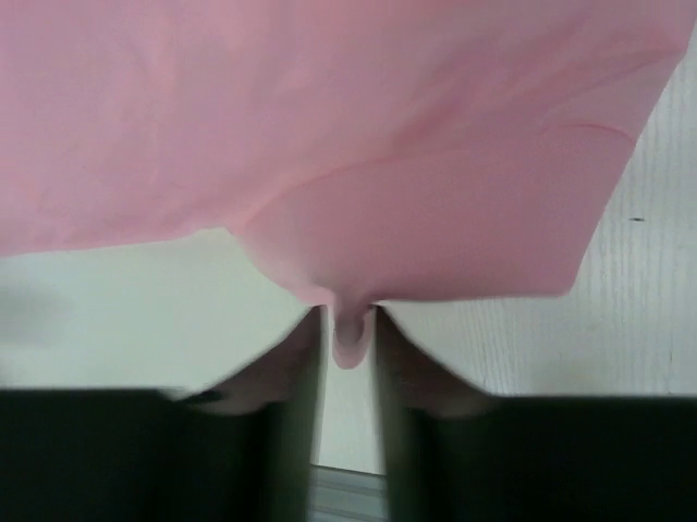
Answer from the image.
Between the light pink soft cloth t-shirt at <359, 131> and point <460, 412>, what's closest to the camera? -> Point <460, 412>
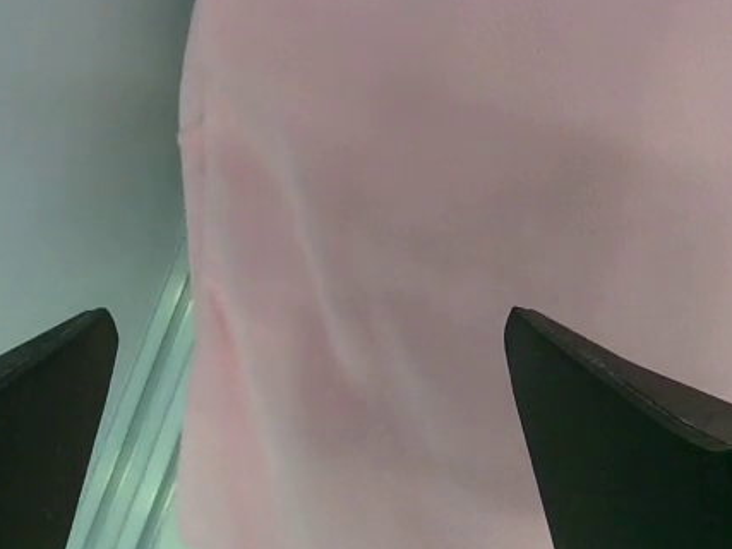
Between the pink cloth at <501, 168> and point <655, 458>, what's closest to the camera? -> Point <655, 458>
